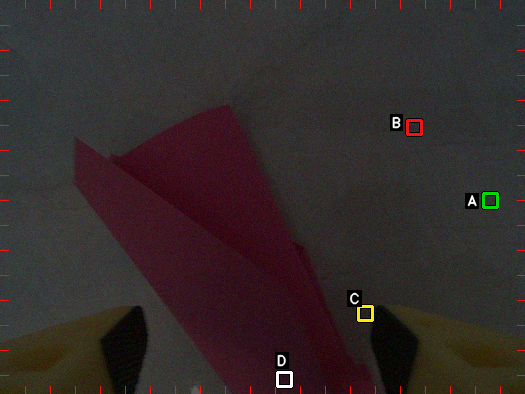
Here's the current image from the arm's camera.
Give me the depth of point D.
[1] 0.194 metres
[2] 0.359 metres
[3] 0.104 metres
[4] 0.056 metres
[3]
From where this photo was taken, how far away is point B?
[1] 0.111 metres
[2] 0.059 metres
[1]
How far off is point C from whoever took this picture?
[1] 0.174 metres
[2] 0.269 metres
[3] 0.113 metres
[3]
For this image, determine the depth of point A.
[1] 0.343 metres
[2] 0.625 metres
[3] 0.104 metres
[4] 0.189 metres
[3]
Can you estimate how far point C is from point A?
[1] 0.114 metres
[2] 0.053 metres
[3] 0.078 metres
[2]
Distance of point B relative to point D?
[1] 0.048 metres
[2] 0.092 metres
[2]
